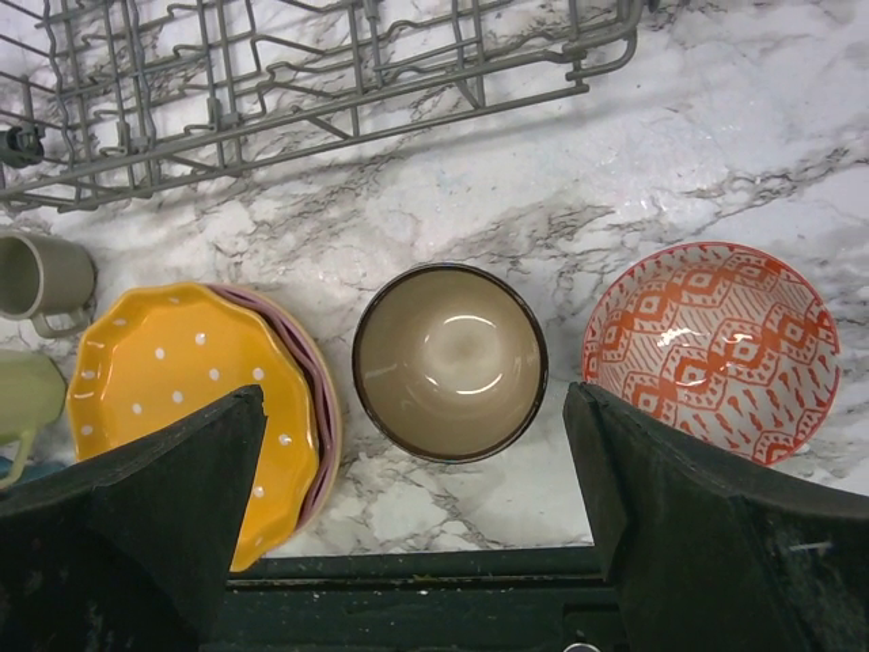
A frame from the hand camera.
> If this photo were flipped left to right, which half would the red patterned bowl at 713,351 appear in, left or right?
left
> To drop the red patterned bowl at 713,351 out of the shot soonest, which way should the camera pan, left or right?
left
